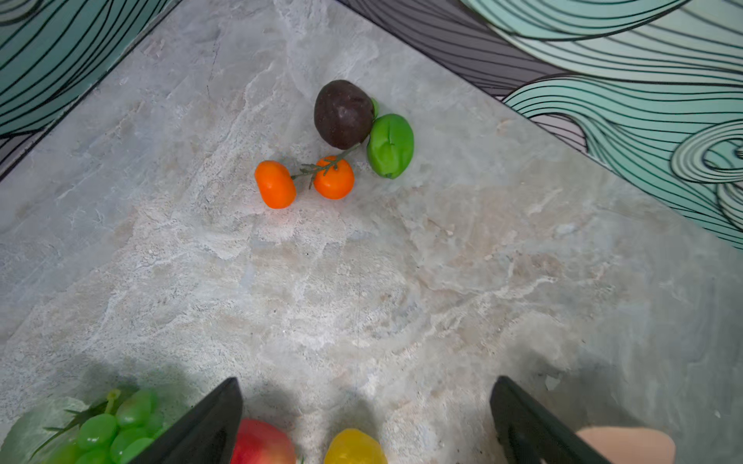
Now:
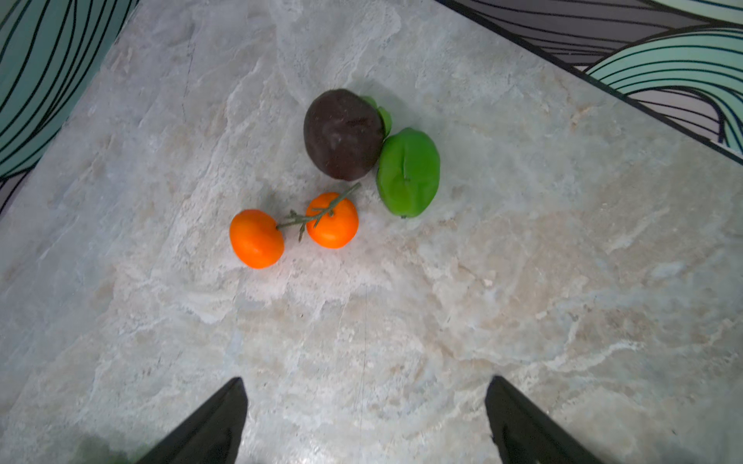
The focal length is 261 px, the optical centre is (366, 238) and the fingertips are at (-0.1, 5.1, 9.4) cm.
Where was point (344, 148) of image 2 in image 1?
[347, 118]
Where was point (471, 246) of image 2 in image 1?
[436, 206]
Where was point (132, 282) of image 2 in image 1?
[152, 222]
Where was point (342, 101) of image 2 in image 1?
[347, 85]
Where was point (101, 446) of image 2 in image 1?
[110, 372]
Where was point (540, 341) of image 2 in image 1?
[489, 276]
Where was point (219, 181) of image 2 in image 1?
[237, 145]
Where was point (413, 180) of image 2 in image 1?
[396, 145]
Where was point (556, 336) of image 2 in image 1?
[499, 272]
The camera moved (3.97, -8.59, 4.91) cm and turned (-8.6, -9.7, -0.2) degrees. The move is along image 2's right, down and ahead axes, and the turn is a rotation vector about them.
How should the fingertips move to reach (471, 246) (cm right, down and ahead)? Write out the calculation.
Match in image 1: (436, 206)
Lens distortion: small
Without the rotation = (436, 206) rotated by (8.6, 9.7, 0.2) degrees = (490, 162)
Shift in y = 162 - 246 = -84 px
Pixels from centre = 162 - 238 = -76 px
Depth = (focal length × move down - pixels from centre × move ahead) / shift = (261 × (-8.59) - (-76) × 4.91) / (-84) = (-2241.99 - (-373.16)) / (-84) = -1868.83 / (-84) = 22.2 cm
Right of the camera = (x - centre x) × depth / focal length = (471 - 366) × 22.2 / 261 = 8.9 cm
Down from the camera = (y - centre y) × depth / focal length = (246 - 238) × 22.2 / 261 = 0.7 cm
Offset = (right, down, depth) - fingertips = (8.9, 0.7, 22.2) - (-0.1, 5.1, 9.4) = (9.0, -4.4, 12.8) cm
Between the fingers? no
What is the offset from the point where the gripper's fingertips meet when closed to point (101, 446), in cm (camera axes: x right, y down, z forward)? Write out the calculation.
Match in image 1: (110, 372)
Lens distortion: small
Without the rotation = (110, 372) rotated by (8.6, 9.7, 0.2) degrees = (195, 312)
Shift in y = 312 - 446 = -134 px
Pixels from centre = 312 - 238 = 74 px
Depth = (focal length × move down - pixels from centre × move ahead) / shift = (261 × (-8.59) - 74 × 4.91) / (-134) = (-2241.99 - 363.34) / (-134) = -2605.33 / (-134) = 19.4 cm
Right of the camera ≈ -19.8 cm
Down from the camera ≈ 14.5 cm
Offset = (right, down, depth) - fingertips = (-19.8, 14.5, 19.4) - (-0.1, 5.1, 9.4) = (-19.7, 9.4, 10.0) cm
Between the fingers? no
